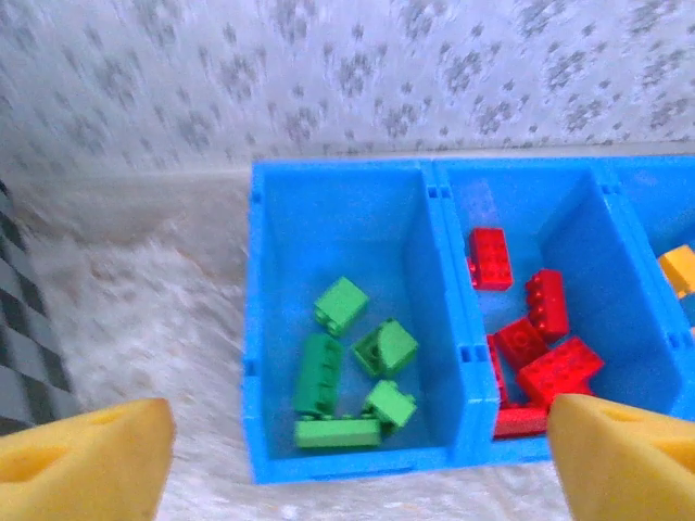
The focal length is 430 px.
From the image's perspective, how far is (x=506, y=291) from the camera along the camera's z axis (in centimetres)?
43.2

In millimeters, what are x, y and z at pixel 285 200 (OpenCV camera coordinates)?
(-59, -53, 371)

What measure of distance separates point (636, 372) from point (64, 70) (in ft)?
1.82

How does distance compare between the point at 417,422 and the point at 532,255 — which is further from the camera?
the point at 532,255

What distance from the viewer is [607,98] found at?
502 mm

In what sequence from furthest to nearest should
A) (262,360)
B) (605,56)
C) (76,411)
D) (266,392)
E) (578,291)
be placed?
1. (605,56)
2. (578,291)
3. (76,411)
4. (266,392)
5. (262,360)

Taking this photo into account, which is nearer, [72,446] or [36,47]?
[72,446]

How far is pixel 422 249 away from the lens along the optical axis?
0.36 metres

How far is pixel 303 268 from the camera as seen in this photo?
0.43 m

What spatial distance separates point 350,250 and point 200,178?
0.20 meters

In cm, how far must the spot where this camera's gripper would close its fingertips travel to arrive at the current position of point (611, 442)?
4.8

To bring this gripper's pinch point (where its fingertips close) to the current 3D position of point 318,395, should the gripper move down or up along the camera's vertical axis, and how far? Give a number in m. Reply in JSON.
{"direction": "down", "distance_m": 0.074}

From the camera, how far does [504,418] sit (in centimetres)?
33.6

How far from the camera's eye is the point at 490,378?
10.87 inches

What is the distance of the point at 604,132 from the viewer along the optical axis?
0.56m

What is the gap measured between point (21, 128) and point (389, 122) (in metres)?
0.39

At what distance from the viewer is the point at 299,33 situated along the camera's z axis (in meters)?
0.39

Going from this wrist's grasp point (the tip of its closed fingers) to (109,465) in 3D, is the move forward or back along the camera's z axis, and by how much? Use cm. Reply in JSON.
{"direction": "back", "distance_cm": 2.0}

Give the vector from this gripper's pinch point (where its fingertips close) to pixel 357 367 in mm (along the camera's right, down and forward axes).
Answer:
(3, 60, 290)

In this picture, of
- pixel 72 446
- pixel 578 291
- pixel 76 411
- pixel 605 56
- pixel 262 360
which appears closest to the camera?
pixel 72 446

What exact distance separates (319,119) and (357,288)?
0.683 ft

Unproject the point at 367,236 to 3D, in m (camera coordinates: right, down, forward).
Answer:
(0.015, -0.025, 0.426)

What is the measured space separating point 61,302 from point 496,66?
496 mm

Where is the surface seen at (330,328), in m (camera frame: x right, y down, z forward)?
(-0.020, 0.059, 0.378)

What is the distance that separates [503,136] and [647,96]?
172 mm

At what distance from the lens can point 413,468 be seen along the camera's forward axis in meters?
0.30

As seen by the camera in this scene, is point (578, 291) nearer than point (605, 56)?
Yes
